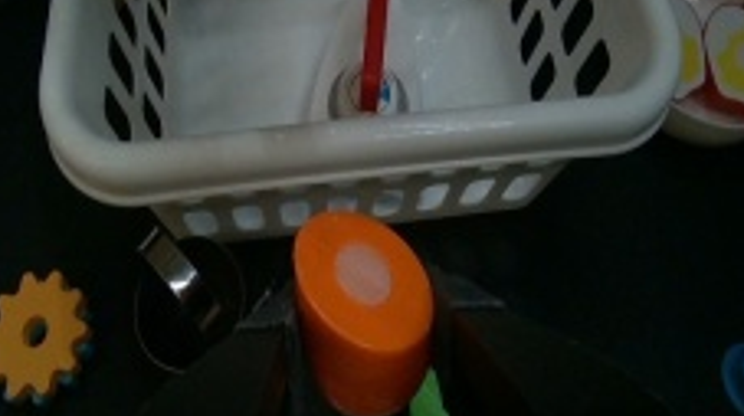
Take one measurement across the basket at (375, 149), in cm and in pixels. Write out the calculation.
Real size ≈ 26.7 cm
Opposite edges: (47, 29), (676, 29)
Size in the image = 676 - 47 = 629 px
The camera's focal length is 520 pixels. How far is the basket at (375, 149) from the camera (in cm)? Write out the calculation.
Depth = focal length × real size / size in the image = 520 × 26.7 / 629 = 22.1 cm
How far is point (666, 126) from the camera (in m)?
0.326
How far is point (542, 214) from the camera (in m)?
0.316
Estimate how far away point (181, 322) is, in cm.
24.9
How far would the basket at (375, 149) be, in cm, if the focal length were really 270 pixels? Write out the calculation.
Depth = focal length × real size / size in the image = 270 × 26.7 / 629 = 11.5 cm
